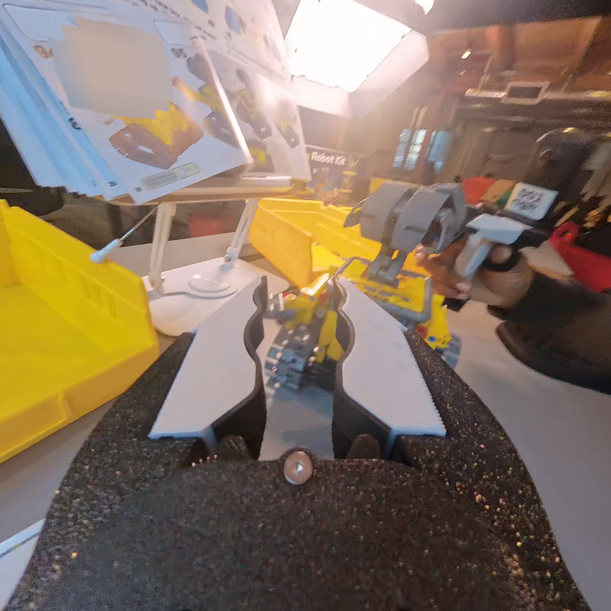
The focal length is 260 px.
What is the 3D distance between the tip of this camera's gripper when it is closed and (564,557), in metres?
0.252

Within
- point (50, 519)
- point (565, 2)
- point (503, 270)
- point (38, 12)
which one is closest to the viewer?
point (50, 519)

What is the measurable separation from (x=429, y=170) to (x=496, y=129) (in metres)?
3.121

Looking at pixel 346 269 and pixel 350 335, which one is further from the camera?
pixel 346 269

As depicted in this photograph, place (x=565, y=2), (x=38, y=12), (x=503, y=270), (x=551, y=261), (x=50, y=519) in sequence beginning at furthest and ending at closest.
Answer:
(x=565, y=2), (x=551, y=261), (x=503, y=270), (x=38, y=12), (x=50, y=519)

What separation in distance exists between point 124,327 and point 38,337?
120 mm

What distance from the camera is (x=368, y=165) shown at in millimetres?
744

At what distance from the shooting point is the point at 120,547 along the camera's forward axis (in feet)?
0.137

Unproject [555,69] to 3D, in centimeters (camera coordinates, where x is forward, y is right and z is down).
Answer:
(447.1, 436.0, -412.1)

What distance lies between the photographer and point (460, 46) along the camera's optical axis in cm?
432.4

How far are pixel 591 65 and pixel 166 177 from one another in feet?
24.586

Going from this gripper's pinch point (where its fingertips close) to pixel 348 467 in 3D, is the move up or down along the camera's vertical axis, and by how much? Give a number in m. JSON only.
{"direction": "down", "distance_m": 0.048}

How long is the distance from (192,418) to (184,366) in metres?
0.019

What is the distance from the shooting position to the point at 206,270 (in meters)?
0.448

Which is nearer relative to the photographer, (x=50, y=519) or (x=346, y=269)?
(x=50, y=519)

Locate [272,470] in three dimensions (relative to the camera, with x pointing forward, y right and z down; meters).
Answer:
(0.052, -0.007, 0.033)

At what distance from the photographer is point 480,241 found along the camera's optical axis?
0.235 m

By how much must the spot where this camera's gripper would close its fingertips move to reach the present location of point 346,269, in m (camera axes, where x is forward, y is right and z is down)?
(0.064, 0.034, -0.016)

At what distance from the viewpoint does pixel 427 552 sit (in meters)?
0.042

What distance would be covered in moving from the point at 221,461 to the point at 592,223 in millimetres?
5777

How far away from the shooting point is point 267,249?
53.1 cm

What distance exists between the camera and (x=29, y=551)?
135 millimetres

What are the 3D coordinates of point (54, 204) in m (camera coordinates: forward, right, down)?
(1.551, -1.516, -0.609)

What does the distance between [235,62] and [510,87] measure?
22.900 ft

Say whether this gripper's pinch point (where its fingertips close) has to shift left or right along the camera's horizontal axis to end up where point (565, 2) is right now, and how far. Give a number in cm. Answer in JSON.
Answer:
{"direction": "right", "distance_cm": 242.6}

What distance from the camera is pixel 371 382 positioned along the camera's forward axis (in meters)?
0.075

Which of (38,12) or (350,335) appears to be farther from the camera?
(38,12)
